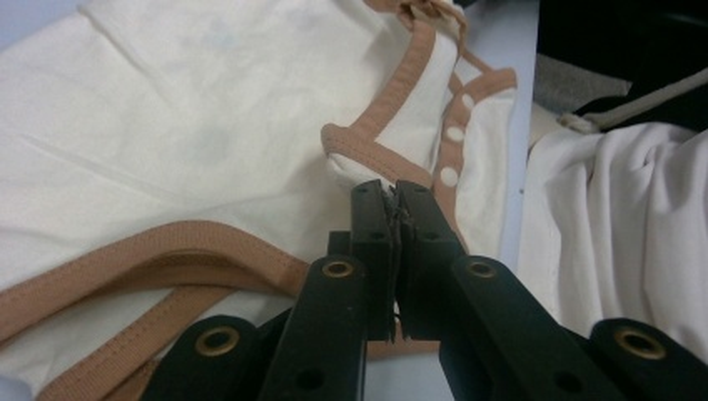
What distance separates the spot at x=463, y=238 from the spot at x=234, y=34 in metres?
0.157 m
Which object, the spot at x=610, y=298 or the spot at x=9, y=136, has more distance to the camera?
the spot at x=610, y=298
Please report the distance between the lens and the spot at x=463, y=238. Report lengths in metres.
0.148 m
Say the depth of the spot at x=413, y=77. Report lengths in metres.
0.173 m
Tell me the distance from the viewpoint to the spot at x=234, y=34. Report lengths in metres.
0.193 m
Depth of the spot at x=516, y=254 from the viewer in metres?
0.153 m
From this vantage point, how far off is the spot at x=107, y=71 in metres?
0.162 m
